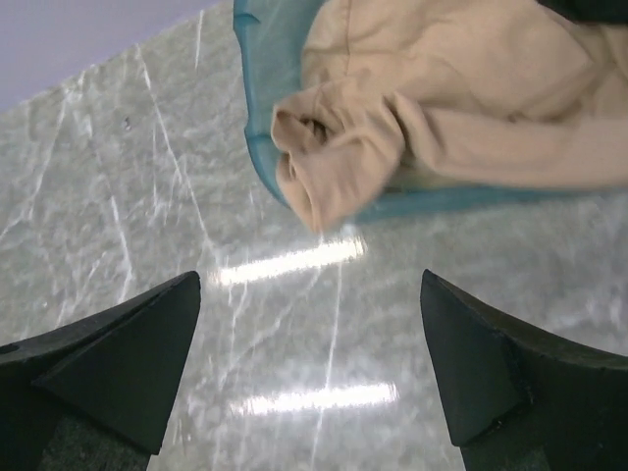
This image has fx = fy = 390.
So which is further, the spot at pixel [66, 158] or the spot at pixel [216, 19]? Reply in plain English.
The spot at pixel [66, 158] is farther.

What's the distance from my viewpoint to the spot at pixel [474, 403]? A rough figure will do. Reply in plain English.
I'd estimate 0.09 m.

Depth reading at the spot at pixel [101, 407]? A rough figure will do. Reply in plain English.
Somewhere near 0.08 m.

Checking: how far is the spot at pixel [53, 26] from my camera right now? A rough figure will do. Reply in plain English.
0.40 m from the camera.

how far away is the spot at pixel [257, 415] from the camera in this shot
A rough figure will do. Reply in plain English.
Its depth is about 0.38 m.

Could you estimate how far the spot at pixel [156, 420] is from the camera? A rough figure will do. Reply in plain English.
0.11 m, roughly.

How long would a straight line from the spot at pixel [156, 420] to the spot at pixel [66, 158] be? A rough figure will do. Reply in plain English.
~0.48 m

